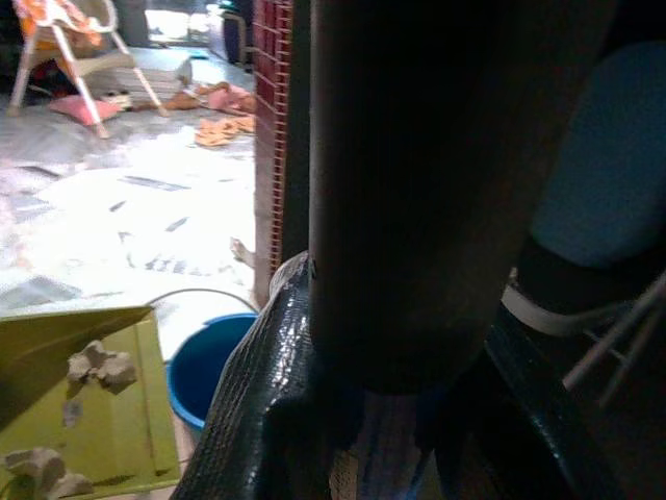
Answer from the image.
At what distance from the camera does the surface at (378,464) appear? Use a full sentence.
In this image, the depth of the surface at (378,464) is roughly 7.0 centimetres.
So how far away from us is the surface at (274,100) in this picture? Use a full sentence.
In camera coordinates, the surface at (274,100) has a depth of 87.1 centimetres.
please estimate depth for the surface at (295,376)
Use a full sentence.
The surface at (295,376) is at a depth of 5.7 centimetres.
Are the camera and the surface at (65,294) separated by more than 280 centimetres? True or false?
false
